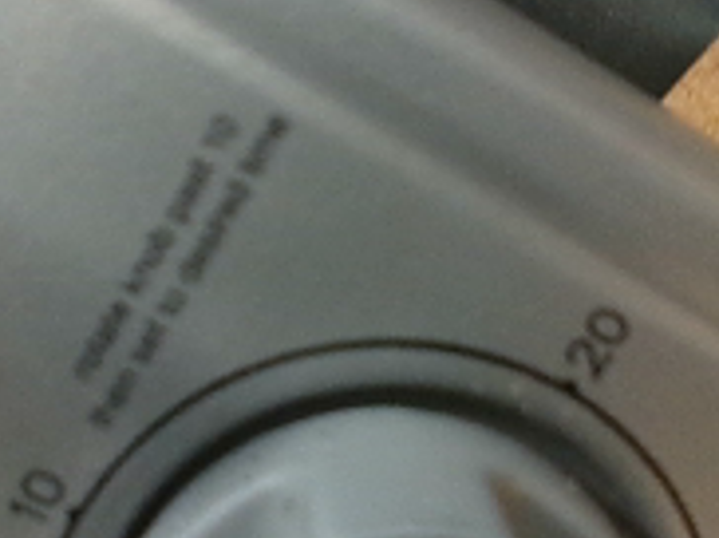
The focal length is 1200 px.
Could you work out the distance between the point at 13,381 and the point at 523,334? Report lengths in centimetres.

approximately 3.0 cm

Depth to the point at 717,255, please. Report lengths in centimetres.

approximately 7.4 cm

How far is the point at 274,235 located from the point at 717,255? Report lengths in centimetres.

approximately 2.7 cm

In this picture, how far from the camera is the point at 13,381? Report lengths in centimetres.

approximately 7.0 cm

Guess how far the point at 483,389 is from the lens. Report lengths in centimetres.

approximately 7.4 cm

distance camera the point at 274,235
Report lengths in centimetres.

approximately 7.0 cm

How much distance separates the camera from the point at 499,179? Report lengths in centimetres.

approximately 7.1 cm

